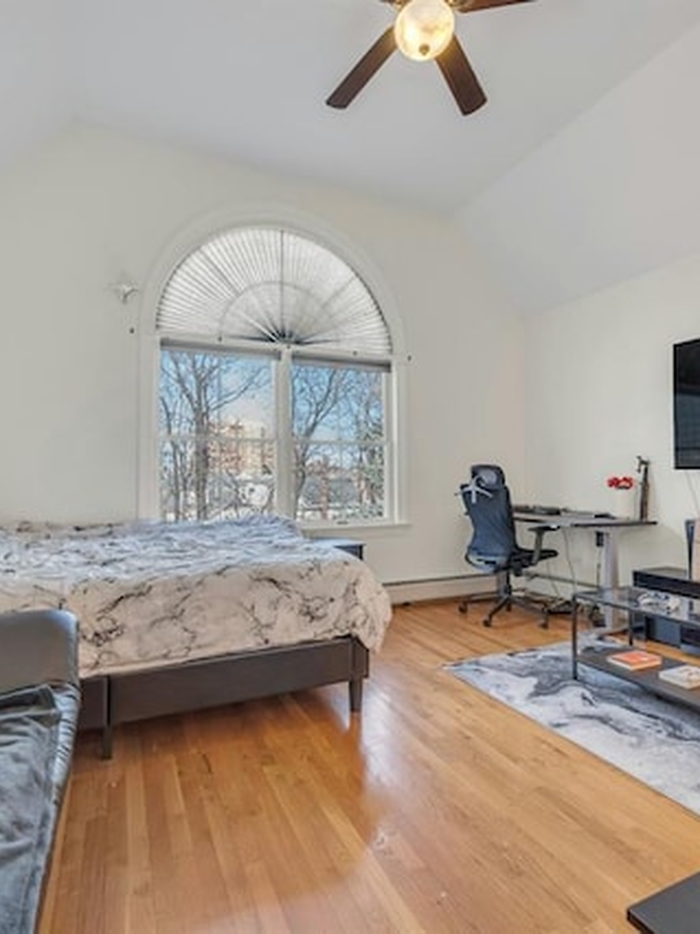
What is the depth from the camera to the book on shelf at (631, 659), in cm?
263.1
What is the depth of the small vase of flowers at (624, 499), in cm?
405.5
